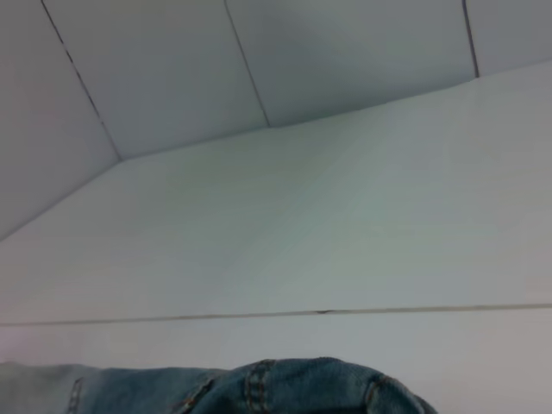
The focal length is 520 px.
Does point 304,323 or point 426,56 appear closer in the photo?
point 304,323

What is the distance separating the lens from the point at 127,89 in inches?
39.99

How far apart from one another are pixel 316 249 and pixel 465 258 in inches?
5.83

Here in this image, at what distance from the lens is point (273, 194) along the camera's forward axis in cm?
69.3

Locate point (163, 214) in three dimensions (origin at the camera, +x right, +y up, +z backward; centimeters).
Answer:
(-17.4, -0.9, -77.2)

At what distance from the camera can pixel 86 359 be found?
476 mm

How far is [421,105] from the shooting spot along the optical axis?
81.8cm

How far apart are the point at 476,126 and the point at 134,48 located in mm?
629

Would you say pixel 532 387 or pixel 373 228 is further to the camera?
pixel 373 228

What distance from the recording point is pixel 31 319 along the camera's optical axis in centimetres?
59.5

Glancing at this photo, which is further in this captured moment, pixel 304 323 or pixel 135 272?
pixel 135 272

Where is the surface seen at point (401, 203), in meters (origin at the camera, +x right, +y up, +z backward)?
(0.124, 0.005, -0.540)

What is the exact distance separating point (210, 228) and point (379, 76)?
39.2 centimetres

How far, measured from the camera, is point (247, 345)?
1.342 ft

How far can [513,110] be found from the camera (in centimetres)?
66.5

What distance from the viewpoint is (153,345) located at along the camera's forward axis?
1.499 ft

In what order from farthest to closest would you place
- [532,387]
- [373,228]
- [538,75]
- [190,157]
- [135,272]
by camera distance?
1. [190,157]
2. [538,75]
3. [135,272]
4. [373,228]
5. [532,387]

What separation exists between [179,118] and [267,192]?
39.1cm

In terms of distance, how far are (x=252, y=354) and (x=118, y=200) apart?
59.3 centimetres

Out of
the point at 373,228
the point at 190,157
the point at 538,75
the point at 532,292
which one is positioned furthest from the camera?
the point at 190,157

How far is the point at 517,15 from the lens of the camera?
28.92 inches

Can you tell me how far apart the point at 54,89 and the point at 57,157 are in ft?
0.42

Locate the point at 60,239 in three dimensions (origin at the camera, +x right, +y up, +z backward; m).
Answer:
(-0.348, -0.049, -0.829)
